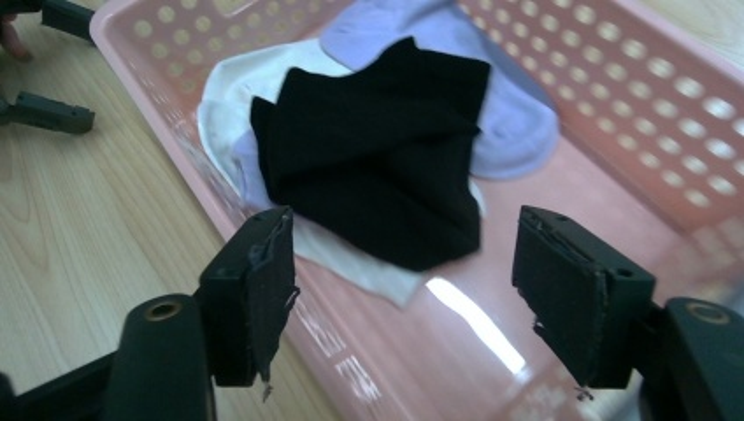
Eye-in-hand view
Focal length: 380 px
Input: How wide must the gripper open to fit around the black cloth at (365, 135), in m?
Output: Approximately 0.124 m
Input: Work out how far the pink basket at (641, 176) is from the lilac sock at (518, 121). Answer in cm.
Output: Approximately 7.6 cm
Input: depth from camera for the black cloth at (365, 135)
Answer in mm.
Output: Approximately 221 mm
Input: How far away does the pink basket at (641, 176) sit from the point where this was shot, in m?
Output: Approximately 0.220 m
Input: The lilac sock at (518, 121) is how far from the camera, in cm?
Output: Approximately 24.1 cm
